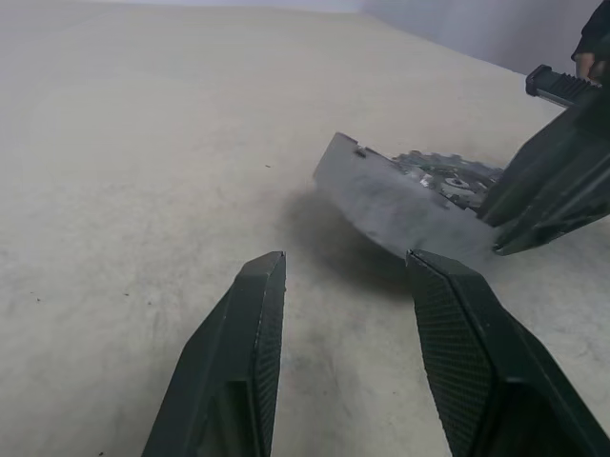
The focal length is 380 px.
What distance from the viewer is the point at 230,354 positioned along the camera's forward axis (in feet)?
0.207

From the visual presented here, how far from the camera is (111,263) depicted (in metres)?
0.158

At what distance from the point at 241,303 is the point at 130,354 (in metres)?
0.078

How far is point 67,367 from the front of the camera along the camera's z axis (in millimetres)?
121

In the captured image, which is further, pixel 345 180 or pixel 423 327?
pixel 345 180

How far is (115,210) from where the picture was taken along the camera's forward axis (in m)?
0.184

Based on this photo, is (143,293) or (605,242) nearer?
(143,293)

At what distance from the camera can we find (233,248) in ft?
0.583

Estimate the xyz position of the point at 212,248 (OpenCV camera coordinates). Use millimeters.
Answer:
(-43, 9, 175)

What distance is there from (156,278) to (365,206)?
0.091 metres

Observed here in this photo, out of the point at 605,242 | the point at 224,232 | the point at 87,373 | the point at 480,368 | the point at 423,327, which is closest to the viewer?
the point at 480,368

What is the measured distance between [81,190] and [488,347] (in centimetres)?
20.0

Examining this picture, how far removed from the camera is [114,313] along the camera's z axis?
13.9 cm

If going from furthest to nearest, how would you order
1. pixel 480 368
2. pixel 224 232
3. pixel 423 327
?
pixel 224 232 > pixel 423 327 > pixel 480 368

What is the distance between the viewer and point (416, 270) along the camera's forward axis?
96 mm

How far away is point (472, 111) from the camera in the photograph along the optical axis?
0.406m

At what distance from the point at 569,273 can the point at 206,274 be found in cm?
19.7

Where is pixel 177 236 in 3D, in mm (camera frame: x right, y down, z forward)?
(-60, 3, 178)

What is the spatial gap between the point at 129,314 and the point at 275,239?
0.244 ft

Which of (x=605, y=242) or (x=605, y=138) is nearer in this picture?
(x=605, y=138)

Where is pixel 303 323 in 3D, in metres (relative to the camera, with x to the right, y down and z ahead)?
(-0.001, 0.037, 0.149)

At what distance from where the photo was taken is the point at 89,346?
128 mm

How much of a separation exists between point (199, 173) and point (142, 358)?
0.401 feet
